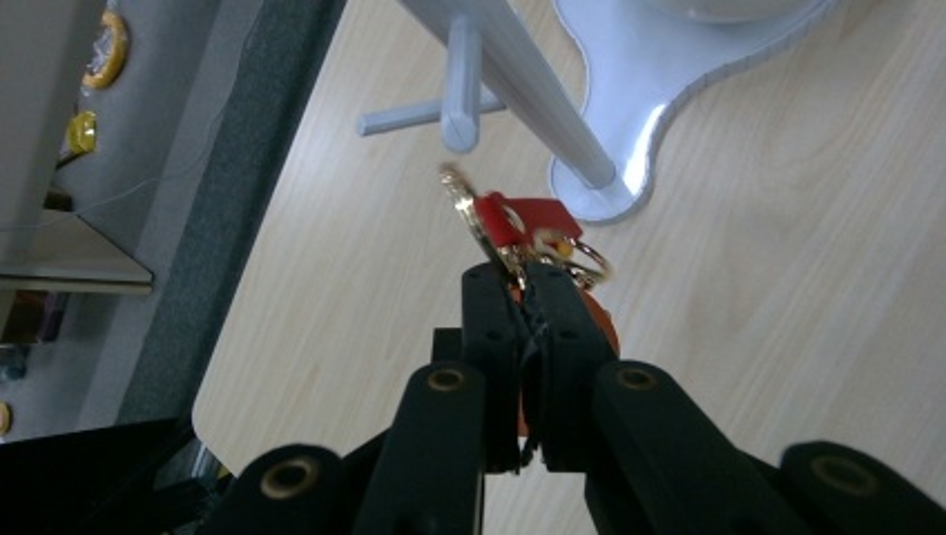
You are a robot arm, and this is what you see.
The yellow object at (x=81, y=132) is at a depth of 194.4 cm.
